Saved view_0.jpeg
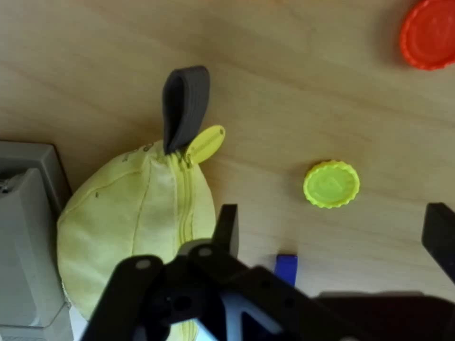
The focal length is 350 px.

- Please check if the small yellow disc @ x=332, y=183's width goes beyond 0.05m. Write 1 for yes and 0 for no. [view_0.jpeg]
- 0
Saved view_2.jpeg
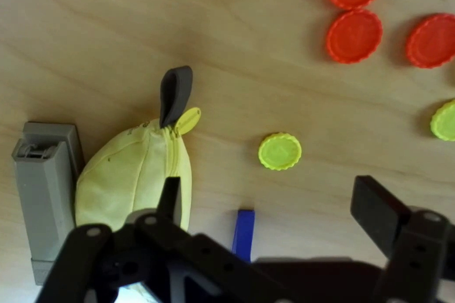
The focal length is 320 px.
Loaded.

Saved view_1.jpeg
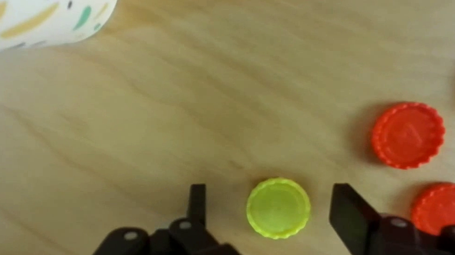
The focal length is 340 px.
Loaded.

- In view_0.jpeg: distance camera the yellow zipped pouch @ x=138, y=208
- 0.171m, roughly.
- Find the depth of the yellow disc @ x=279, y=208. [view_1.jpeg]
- 0.172m, roughly.
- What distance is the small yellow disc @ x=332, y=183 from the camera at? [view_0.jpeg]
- 0.201m or so.
